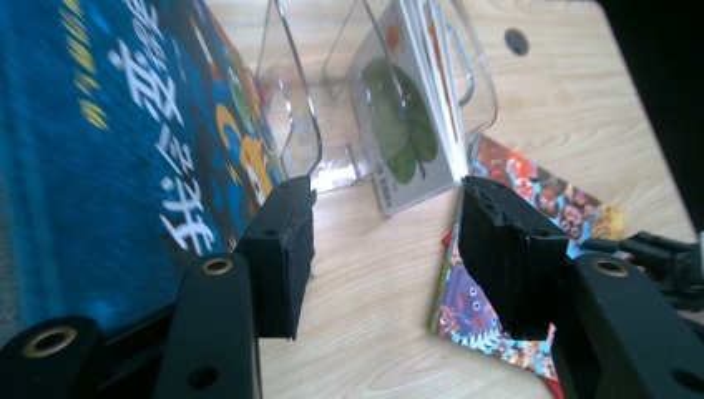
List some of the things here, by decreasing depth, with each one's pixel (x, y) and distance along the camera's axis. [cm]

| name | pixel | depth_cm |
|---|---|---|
| clear acrylic book stand | [322, 137] | 40.7 |
| colorful children's book | [462, 313] | 39.1 |
| white book | [432, 29] | 32.4 |
| colorful children's book | [396, 87] | 29.9 |

